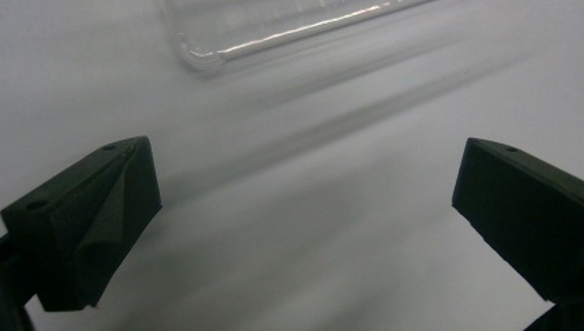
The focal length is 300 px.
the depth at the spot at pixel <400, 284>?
0.116m
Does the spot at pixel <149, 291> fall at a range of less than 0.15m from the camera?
Yep
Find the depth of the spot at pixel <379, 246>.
0.117m
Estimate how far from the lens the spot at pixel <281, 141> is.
0.114m
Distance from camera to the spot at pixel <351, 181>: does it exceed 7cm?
Yep
